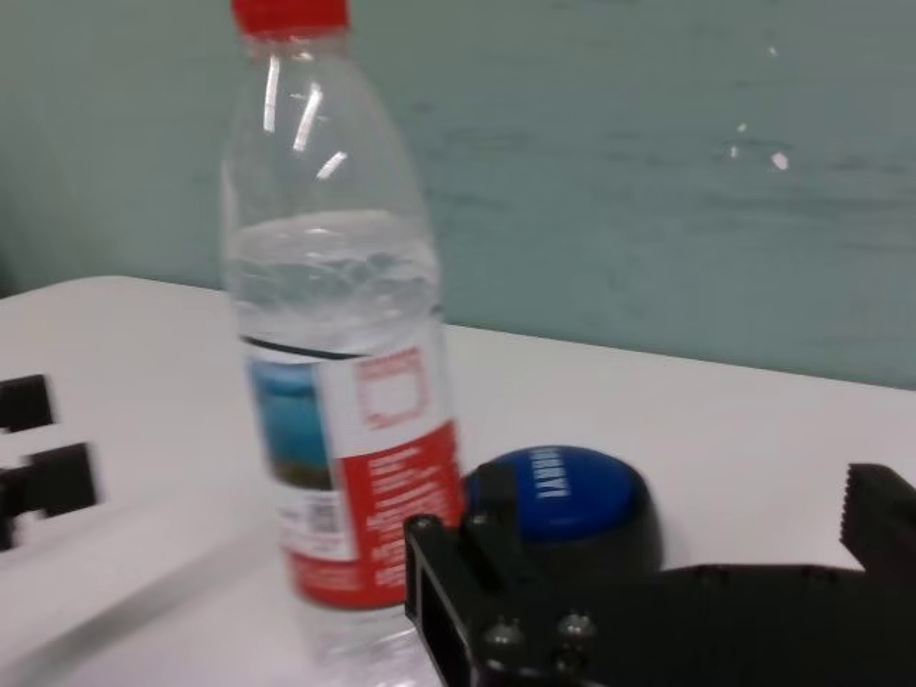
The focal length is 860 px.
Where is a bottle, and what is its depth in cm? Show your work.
Pixel: (329, 251)
Edge pixels: (235, 312), (438, 291)
Size in the image = √((438 - 235)² + (312 - 291)²) = 204 px
Physical size ≈ 6.0 cm
Depth = focal length · physical size / size in the image = 860 · 6.0 / 204 = 25.3 cm
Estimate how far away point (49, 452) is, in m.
0.251
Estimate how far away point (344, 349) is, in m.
0.247
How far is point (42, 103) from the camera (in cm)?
90.6
